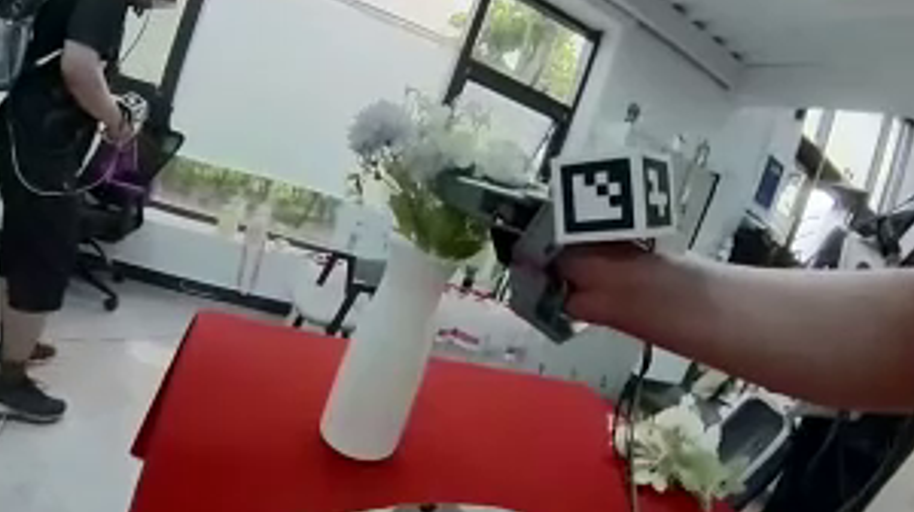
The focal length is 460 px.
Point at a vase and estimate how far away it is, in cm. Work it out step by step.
Location: (385, 364)
Edge pixels: (353, 339), (425, 365)
Apparent size = sqrt((425 - 353)^2 + (365 - 339)^2) = 77 px
Physical size: about 7.7 cm
Distance from the camera = focal length * physical size / apparent size = 460 * 7.7 / 77 = 46.0 cm
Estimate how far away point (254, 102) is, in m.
2.736
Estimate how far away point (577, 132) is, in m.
3.235
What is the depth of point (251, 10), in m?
2.547
